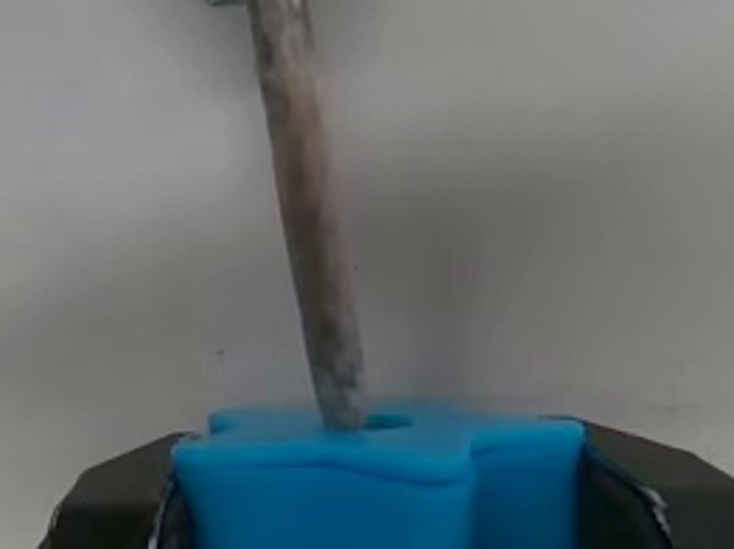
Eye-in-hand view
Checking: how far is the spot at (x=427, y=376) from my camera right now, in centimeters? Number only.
10.1
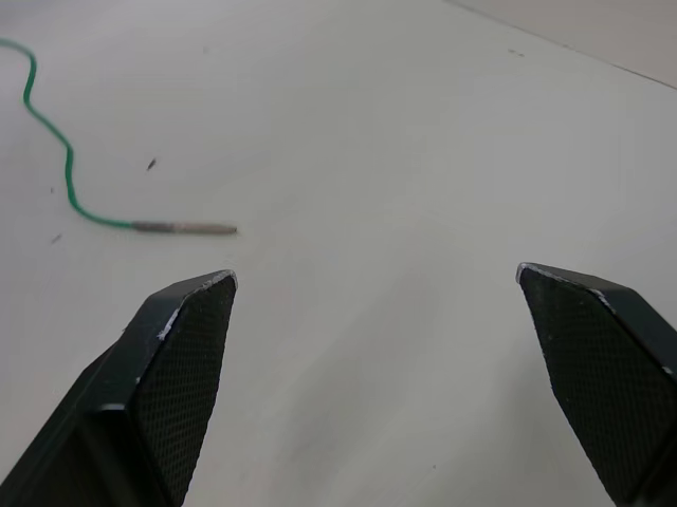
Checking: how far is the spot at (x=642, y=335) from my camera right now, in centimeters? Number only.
6.2
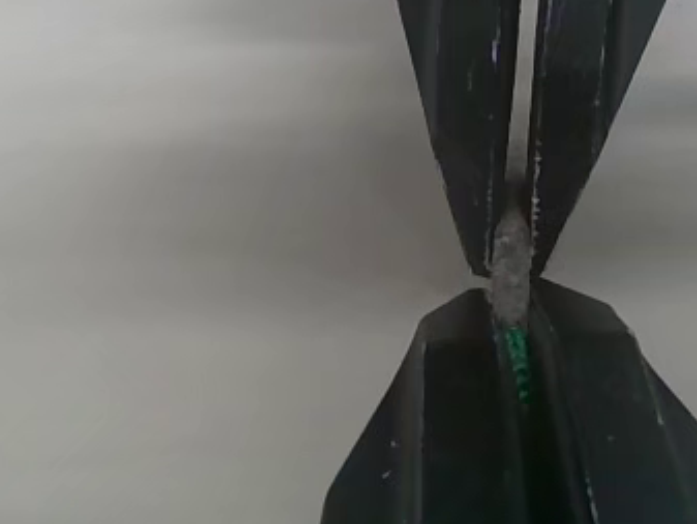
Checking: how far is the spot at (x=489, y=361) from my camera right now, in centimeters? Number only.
7.3
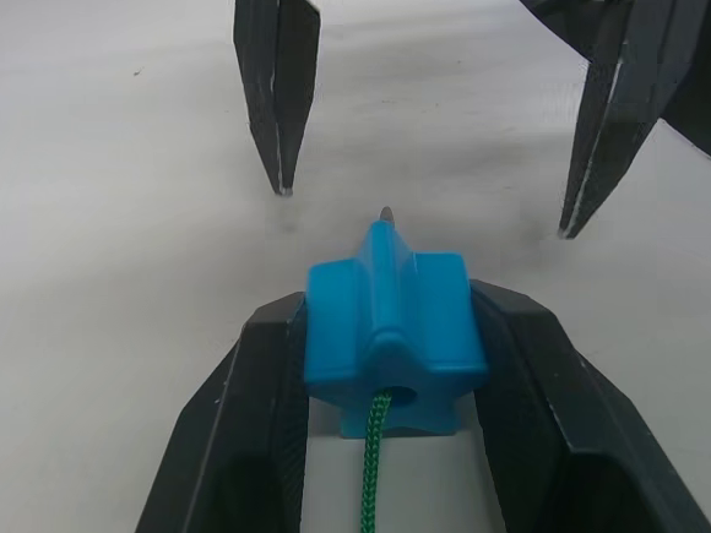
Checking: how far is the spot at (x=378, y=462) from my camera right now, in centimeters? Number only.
9.0
